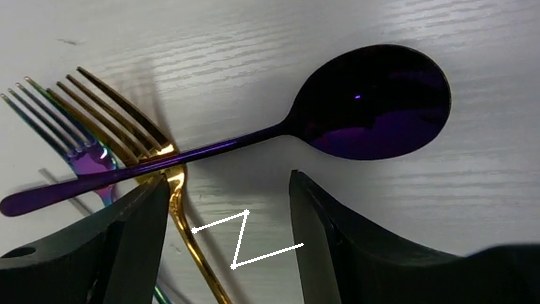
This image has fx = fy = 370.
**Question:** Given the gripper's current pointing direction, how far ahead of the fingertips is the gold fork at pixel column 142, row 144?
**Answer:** About 0.8 inches

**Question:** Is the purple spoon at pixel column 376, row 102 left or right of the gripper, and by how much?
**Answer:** 2.0 inches to the right

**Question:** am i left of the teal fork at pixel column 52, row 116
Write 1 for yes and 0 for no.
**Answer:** 0

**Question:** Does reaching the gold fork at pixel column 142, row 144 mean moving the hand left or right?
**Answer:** Left

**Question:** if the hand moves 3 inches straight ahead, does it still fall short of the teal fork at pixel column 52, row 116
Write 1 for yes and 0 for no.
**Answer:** 0

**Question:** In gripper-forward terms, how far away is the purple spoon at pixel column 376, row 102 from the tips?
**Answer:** About 0.4 inches

